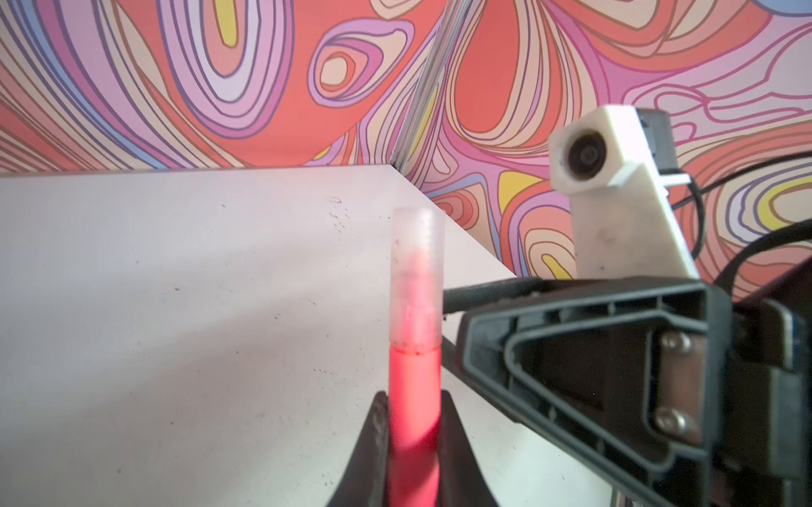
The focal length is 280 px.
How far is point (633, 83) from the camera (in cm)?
49.4
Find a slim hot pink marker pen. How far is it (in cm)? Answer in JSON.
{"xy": [410, 412], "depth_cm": 6.8}
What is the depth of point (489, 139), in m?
0.674
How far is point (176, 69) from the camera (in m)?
0.405
